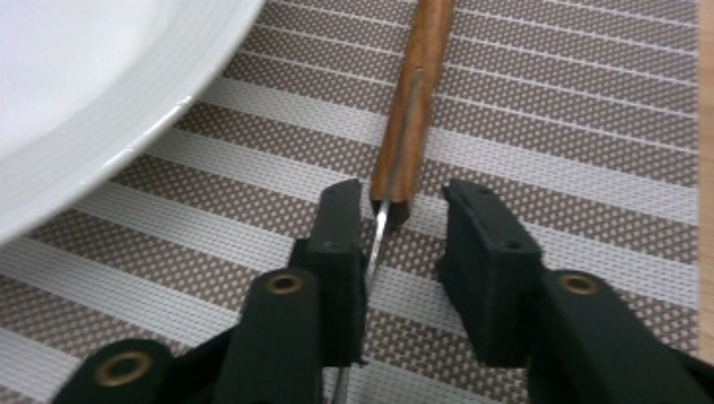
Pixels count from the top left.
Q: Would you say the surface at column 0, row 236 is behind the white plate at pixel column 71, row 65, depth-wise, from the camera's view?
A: No.
